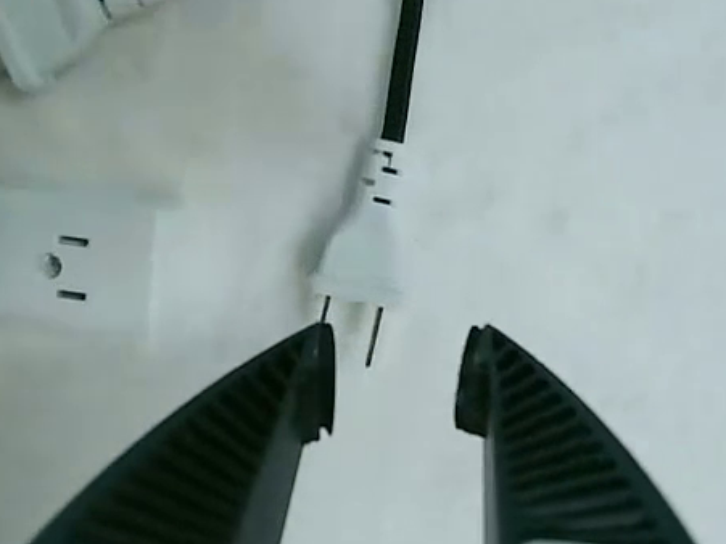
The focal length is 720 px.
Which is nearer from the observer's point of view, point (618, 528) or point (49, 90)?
point (618, 528)

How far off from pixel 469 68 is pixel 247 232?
64mm

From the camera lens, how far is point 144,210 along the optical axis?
15.4 centimetres

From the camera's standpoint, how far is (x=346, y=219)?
0.562 ft

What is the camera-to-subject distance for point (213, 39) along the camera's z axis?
0.163 meters

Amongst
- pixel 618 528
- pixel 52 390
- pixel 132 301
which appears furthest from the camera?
pixel 52 390

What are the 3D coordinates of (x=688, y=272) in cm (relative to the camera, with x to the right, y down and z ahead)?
(7.9, 0.0, 17.5)

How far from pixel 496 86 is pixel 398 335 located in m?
0.064

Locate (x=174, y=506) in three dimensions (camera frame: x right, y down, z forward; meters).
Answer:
(-0.023, 0.029, 0.092)

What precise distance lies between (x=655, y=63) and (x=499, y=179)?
0.044 metres

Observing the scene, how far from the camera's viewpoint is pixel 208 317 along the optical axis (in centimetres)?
17.6

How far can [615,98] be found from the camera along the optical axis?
0.548 feet

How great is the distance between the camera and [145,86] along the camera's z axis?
0.540 ft

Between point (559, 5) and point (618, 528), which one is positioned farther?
point (559, 5)

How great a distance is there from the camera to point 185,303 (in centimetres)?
17.5

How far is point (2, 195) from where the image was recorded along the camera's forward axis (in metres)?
0.156

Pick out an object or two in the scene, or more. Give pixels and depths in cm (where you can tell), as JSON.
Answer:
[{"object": "plug", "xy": [363, 263], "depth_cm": 17.3}, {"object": "smooth black cord", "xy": [406, 20]}]

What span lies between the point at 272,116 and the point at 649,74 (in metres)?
0.088
